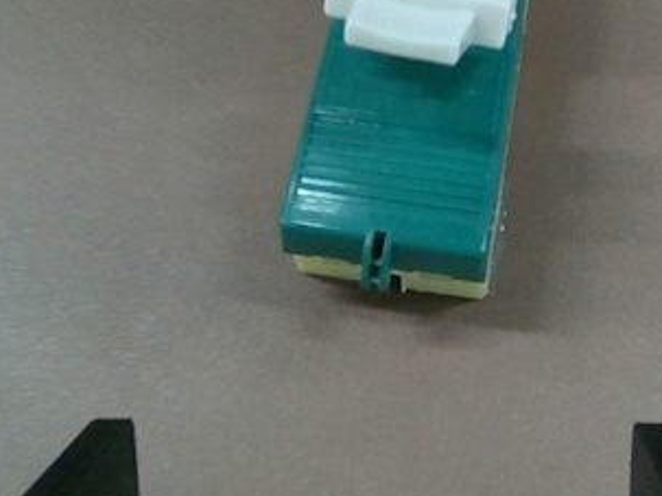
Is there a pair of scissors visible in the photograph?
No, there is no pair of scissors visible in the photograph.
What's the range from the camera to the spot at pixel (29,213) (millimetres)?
~218 mm
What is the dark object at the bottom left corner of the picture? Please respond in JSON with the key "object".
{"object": "black gripper finger"}
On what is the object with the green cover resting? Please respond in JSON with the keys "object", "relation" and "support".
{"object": "object with the green cover", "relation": "on", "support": "plain greyish-brown surface"}
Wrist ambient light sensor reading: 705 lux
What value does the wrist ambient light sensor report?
The wrist ambient light sensor reports 705 lux.
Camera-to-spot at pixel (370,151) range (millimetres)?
~178 mm
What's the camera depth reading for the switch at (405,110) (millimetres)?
~180 mm
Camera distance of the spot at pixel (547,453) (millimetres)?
~180 mm
